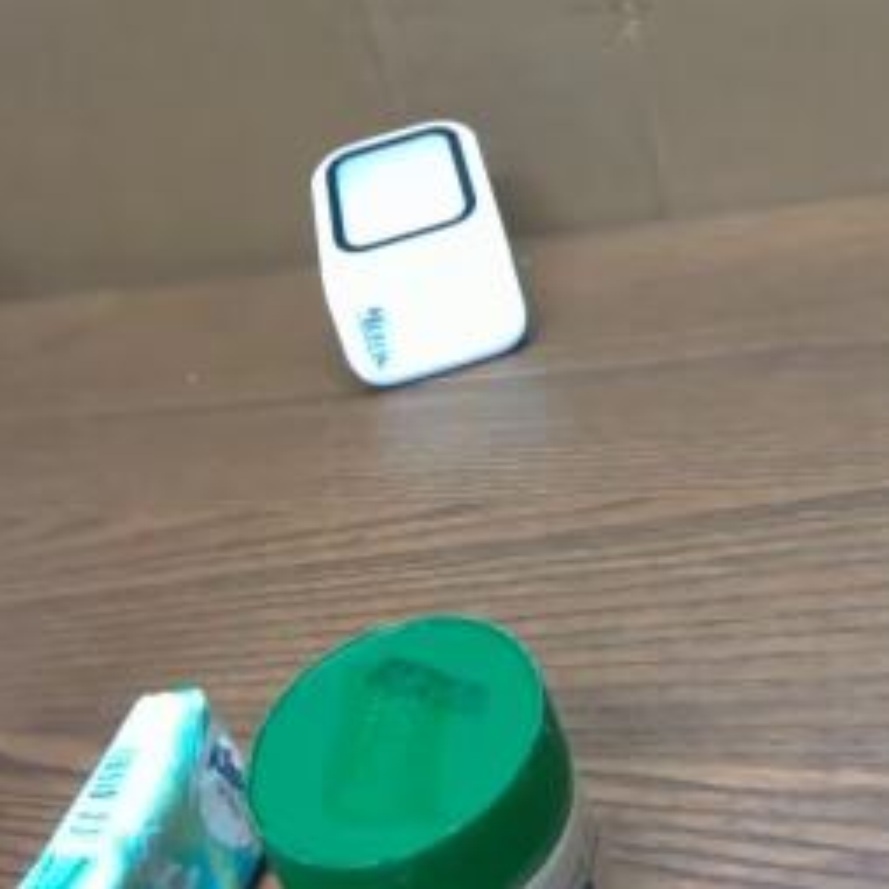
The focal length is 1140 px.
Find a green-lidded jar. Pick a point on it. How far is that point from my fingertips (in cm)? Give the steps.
Where the fingertips would meet: at (533, 702), depth: about 9.5 cm
Green-lidded jar: at (418, 799), depth: about 22.0 cm
Ahead = object depth - fingertip depth = 22.0 - 9.5 = 12.5 cm
Right of the fingertips: about -2.3 cm
Down from the fingertips: about 6.5 cm
Total distance = sqrt(ahead^2 + right^2 + down^2) = sqrt(12.5^2 + (-2.3)^2 + 6.5^2) = 14.3 cm
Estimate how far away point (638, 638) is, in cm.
36.0
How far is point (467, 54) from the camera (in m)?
0.64
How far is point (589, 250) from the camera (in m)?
0.64
